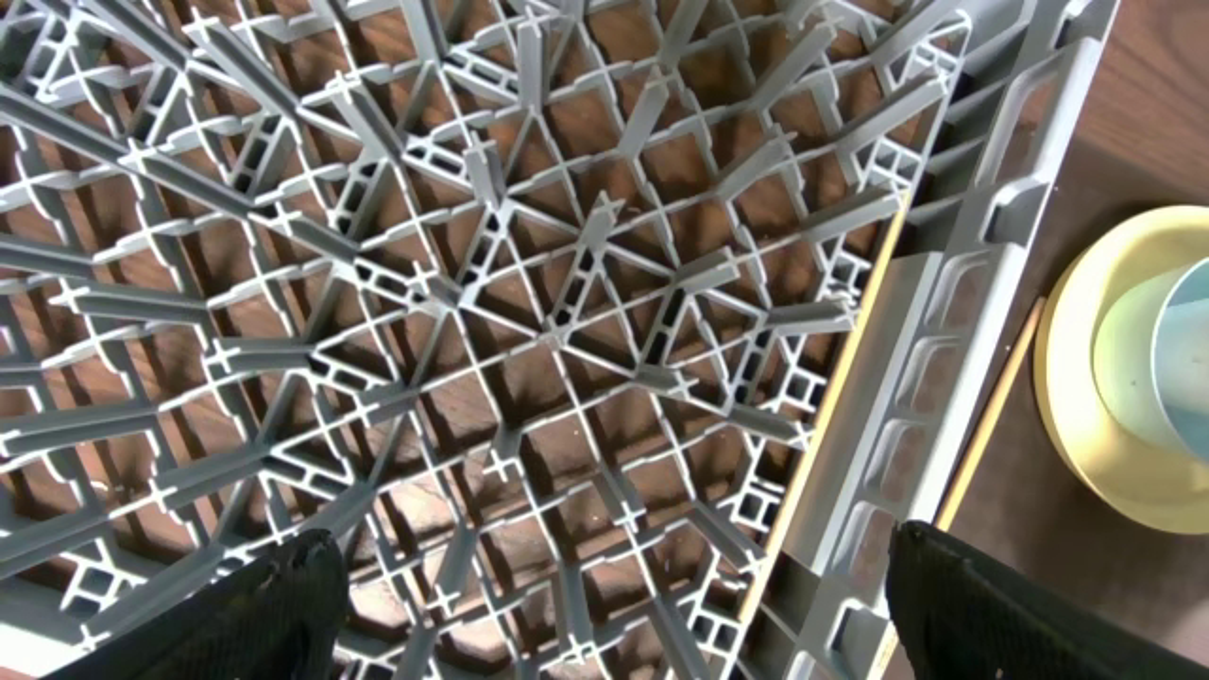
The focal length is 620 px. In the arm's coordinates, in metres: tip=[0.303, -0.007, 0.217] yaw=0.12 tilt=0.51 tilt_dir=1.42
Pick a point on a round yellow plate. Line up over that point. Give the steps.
Round yellow plate: at (1147, 480)
Spot straight below the gripper: (542, 423)
Gap right in the image: about 0.349 m
Gap up in the image: about -0.034 m
Image right, in the arm's axes = (cos(yaw), sin(yaw)) = (cos(0.12), sin(0.12)) = (0.993, 0.120)
Image up, in the arm's axes = (-sin(yaw), cos(yaw)) = (-0.120, 0.993)
Move = gap right * image right + gap up * image up = 0.349 * (0.993, 0.120) + (-0.034) * (-0.120, 0.993) = (0.351, 0.008) m
Goal = tip + move = (0.303, -0.007) + (0.351, 0.008) = (0.654, 0.001) m
Distance to move = sqrt(0.351^2 + 0.008^2) = 0.351 m
Lined up already (within 0.02 m)? 0.351 >= 0.02, so no
